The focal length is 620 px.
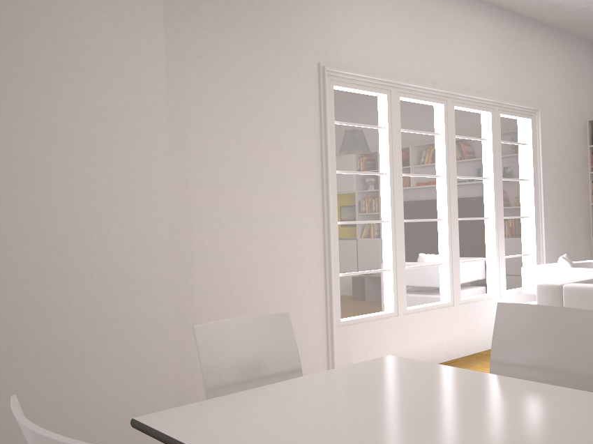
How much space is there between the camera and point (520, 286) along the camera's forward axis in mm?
6658

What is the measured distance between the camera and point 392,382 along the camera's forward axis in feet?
7.32

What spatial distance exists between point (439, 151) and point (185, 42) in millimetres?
2784

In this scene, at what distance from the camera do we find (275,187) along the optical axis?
14.5ft

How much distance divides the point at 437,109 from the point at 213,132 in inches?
100

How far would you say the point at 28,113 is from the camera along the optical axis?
10.3ft

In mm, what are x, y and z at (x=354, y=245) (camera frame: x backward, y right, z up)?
(-5001, 470, -191)

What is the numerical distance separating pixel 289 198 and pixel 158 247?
1209 mm

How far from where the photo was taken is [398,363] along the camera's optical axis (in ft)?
8.27

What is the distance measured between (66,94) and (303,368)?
8.27 feet

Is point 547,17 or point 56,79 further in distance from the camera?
point 547,17

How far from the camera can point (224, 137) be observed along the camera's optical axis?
13.6 feet

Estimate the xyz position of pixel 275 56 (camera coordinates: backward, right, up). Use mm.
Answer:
(-4435, -153, 1189)

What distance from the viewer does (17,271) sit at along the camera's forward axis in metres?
3.08

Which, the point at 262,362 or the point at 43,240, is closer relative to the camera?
the point at 262,362

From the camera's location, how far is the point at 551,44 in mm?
7141

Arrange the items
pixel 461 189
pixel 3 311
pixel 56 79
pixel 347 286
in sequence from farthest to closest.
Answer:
pixel 461 189 → pixel 347 286 → pixel 56 79 → pixel 3 311

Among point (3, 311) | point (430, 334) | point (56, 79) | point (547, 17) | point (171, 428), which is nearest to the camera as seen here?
point (171, 428)

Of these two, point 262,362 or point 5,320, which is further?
point 5,320

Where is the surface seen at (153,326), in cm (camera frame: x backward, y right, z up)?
(-356, -83, -60)

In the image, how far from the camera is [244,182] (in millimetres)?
4234

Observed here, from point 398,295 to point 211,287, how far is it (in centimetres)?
188

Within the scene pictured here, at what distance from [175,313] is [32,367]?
0.96 metres
